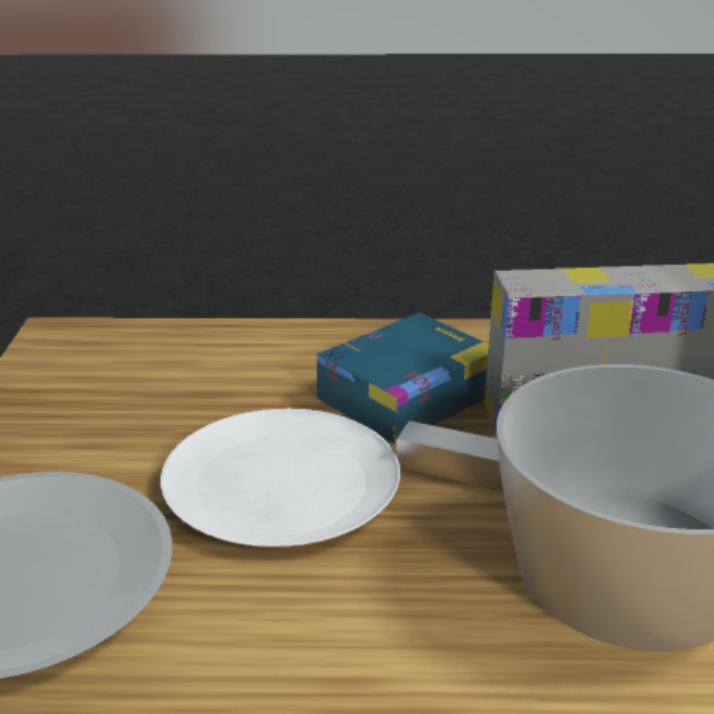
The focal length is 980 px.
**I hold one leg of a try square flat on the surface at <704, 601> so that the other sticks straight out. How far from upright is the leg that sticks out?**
77°

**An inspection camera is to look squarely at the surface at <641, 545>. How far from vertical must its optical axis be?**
83°

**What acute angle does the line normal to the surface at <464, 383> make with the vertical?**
90°

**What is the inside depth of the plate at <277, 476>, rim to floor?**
0.3 in

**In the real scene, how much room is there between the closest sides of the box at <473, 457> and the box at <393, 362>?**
0.3 in

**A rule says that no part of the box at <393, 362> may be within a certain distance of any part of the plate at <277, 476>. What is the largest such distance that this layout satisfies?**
0.4 in

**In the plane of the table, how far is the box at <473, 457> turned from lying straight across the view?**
21°

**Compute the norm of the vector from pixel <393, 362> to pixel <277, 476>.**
4.3 in

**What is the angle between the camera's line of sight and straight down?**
62°

